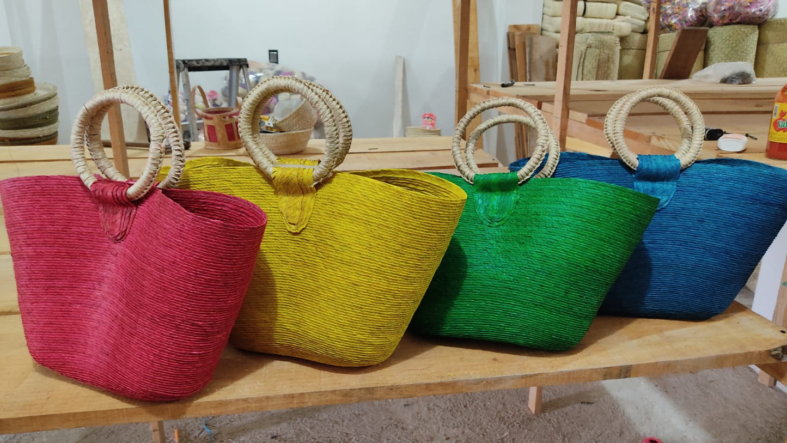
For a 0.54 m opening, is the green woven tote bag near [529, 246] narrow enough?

yep

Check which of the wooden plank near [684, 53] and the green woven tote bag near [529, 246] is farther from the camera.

the wooden plank

